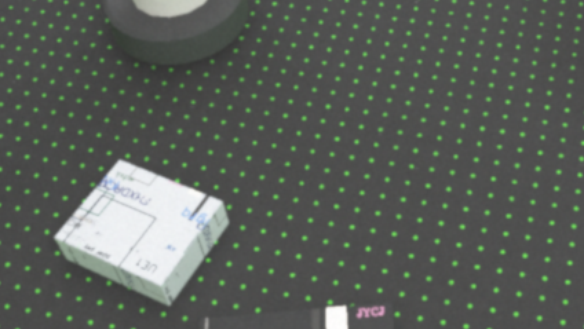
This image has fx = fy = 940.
Which of the spot at (103, 255) or the spot at (76, 0) is the shorter distance from the camera?
the spot at (103, 255)

How far off is the spot at (128, 220) from whoever took this picture?
~667 mm

For this photo, is the box located at (143, 231) or the spot at (398, 39) closer to the camera?
the box located at (143, 231)

Which one is deeper in the image, the spot at (379, 304) or the spot at (160, 15)?
the spot at (160, 15)

